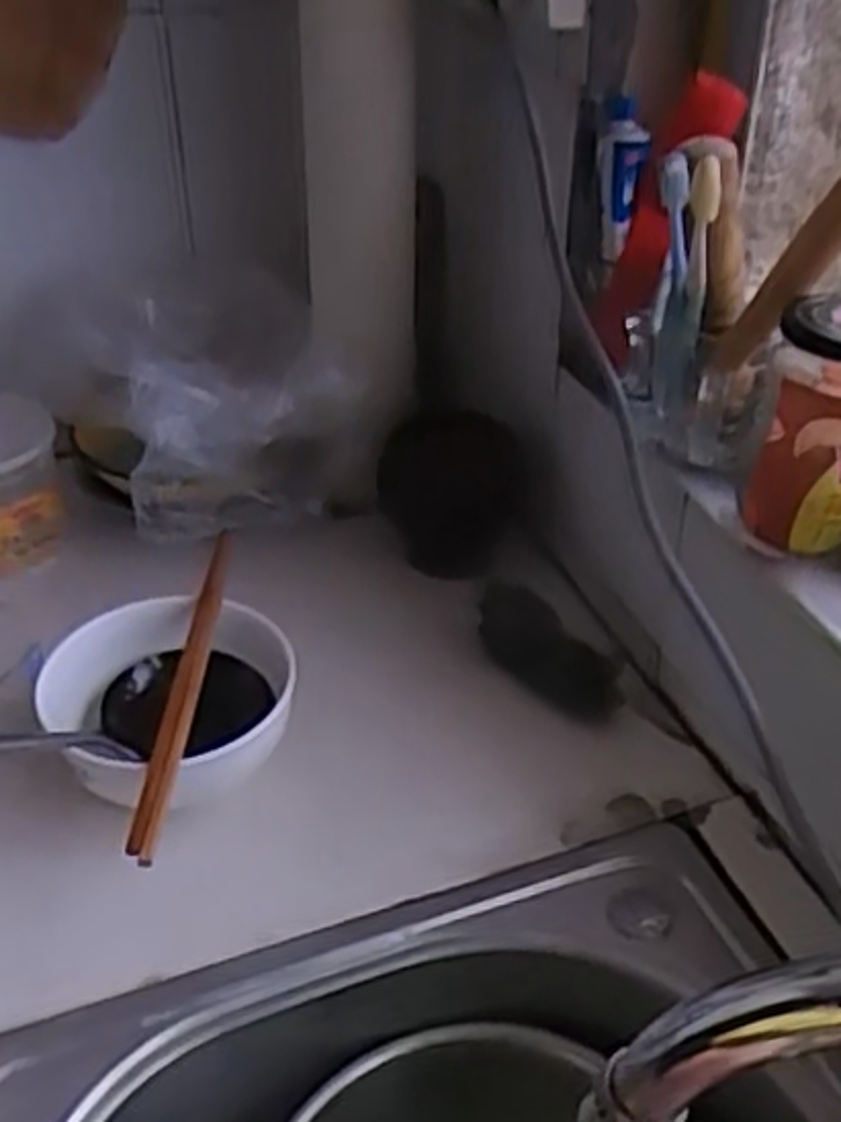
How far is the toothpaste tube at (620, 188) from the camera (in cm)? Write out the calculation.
Edge pixels: (633, 99), (602, 260)
True size ≈ 10.2 cm
Size in pixels = sqrt((633 - 602)^2 + (260 - 99)^2) = 164 px
Focal length ≈ 1220 px
Distance = focal length * true size / size in pixels = 1220 * 10.2 / 164 = 75.9 cm
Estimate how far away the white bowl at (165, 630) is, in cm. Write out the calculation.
Edge pixels: (34, 700), (292, 700)
True size ≈ 14.7 cm
Size in pixels = 292 - 34 = 258 px
Distance = focal length * true size / size in pixels = 1220 * 14.7 / 258 = 69.5 cm
